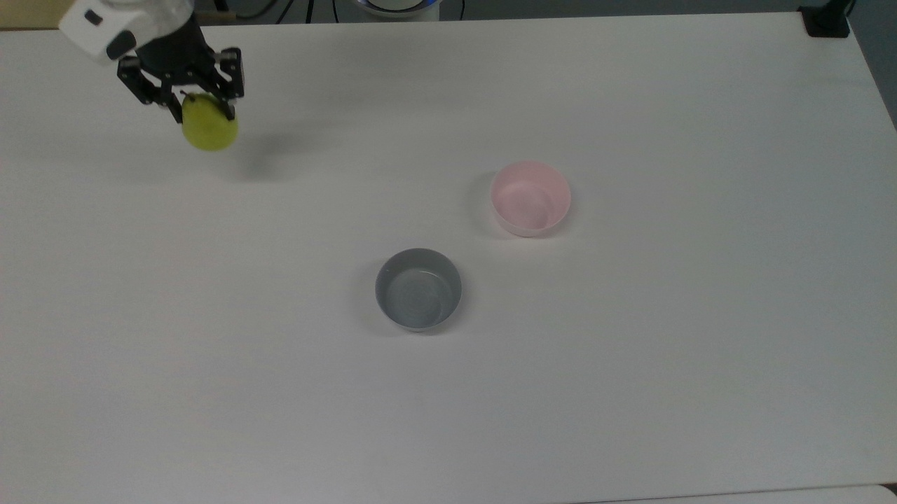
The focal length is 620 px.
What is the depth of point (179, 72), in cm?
72.7
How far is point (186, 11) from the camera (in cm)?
64.0
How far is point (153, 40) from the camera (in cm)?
65.1
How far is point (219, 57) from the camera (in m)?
0.727
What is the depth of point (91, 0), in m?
0.609
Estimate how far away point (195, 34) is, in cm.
68.1
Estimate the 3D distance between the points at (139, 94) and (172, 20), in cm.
15.8
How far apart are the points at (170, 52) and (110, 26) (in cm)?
7.2
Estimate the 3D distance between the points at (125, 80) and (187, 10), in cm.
14.5
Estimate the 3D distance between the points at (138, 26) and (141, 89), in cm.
14.8
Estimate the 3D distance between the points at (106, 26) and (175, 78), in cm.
13.4
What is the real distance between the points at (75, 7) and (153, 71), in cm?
11.7
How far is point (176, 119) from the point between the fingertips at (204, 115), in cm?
3.6
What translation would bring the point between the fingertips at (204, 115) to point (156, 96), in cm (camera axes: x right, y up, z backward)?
-3.9, 1.1, 5.1
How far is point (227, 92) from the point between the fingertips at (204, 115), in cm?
6.6
